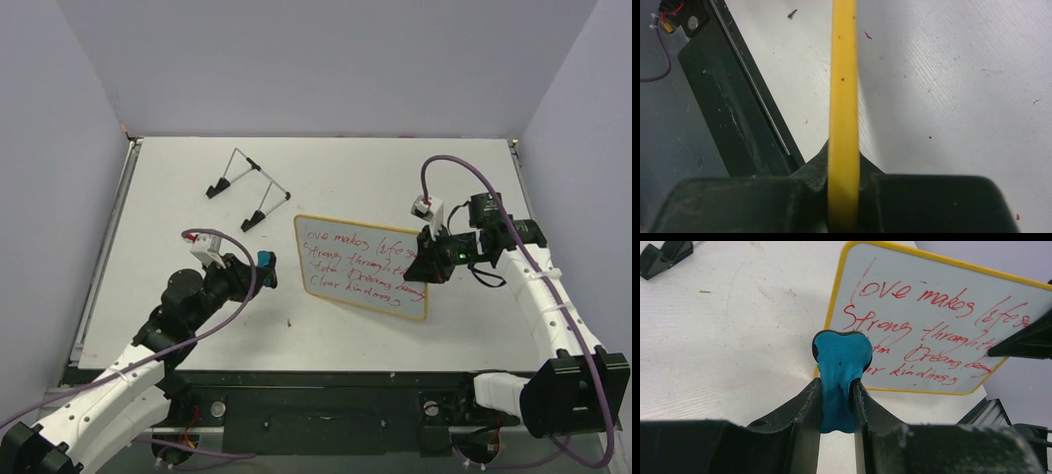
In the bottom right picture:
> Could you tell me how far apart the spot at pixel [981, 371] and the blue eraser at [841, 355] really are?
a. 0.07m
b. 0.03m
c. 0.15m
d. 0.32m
d
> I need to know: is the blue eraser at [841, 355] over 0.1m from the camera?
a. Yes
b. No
a
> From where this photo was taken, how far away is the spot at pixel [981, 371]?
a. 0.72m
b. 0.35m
b
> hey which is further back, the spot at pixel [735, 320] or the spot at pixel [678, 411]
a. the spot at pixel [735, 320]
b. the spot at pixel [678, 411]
a
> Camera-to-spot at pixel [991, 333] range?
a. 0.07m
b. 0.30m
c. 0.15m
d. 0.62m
b
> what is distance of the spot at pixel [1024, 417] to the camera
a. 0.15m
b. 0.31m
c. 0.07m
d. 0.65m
d
